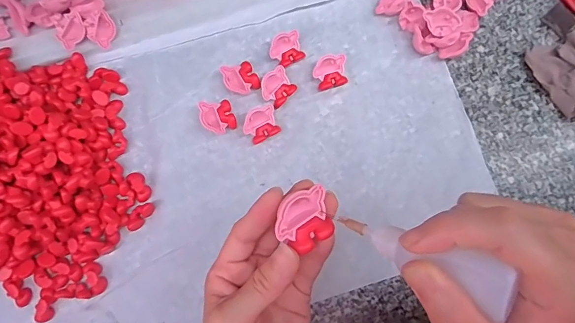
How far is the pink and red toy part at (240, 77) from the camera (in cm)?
40.3
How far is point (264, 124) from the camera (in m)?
0.389
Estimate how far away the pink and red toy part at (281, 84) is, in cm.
40.4
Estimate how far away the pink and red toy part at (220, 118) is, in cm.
39.5
